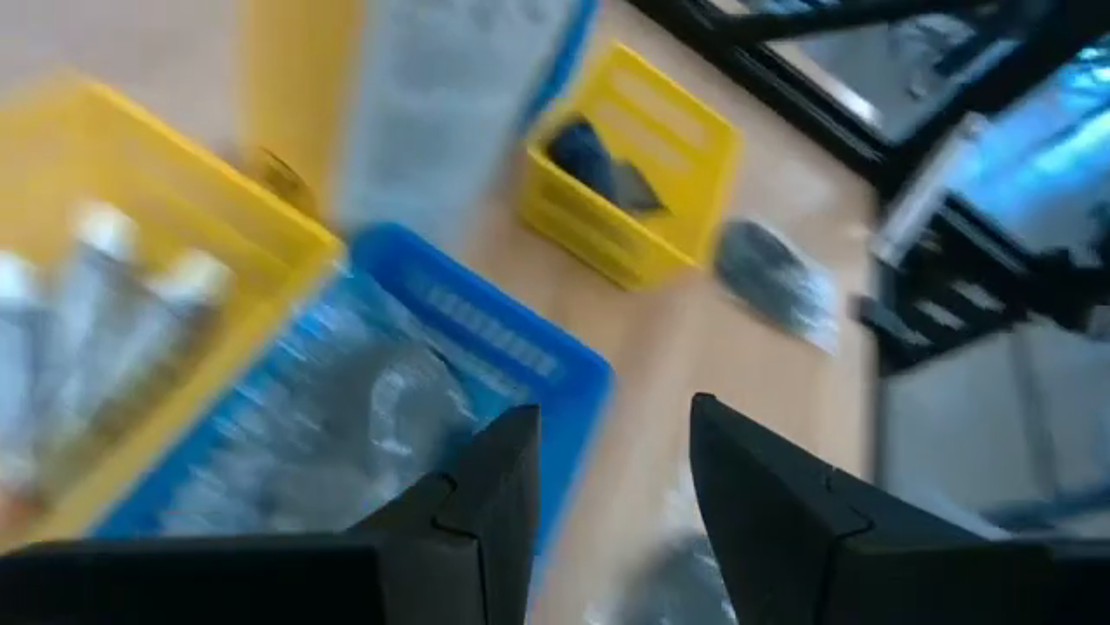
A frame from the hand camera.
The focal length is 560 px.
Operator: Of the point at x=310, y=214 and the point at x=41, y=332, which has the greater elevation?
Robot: The point at x=310, y=214
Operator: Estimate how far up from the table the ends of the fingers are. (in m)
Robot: 0.155 m
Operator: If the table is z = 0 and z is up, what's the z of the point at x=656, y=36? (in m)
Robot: 0.000 m
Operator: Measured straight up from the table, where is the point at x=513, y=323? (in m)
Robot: 0.052 m
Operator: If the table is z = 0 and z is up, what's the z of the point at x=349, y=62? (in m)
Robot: 0.128 m
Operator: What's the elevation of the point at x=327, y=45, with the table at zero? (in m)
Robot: 0.129 m
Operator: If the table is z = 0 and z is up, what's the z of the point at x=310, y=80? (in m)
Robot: 0.113 m
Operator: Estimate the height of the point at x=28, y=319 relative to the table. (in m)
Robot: 0.030 m
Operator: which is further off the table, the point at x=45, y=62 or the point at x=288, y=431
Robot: The point at x=288, y=431
